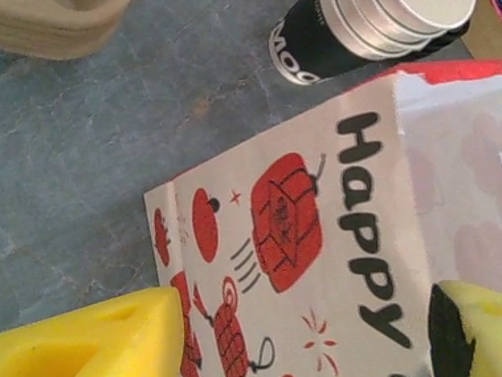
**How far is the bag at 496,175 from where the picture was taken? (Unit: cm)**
23.5cm

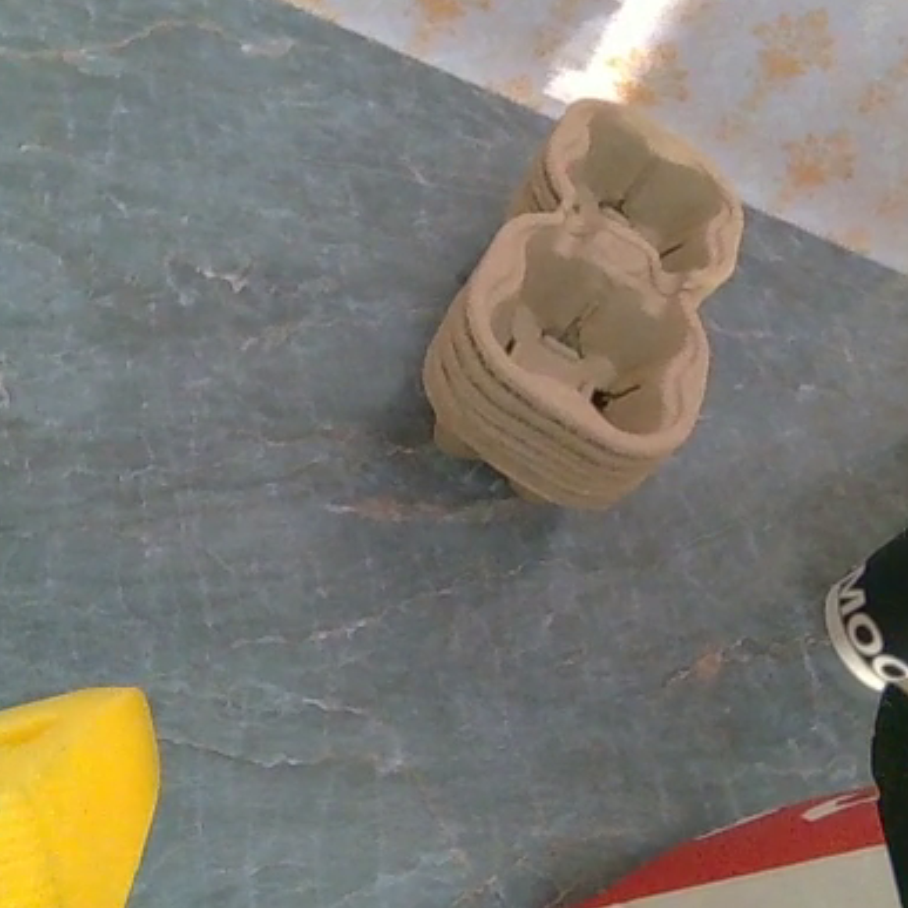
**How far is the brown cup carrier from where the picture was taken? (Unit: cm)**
41.8cm

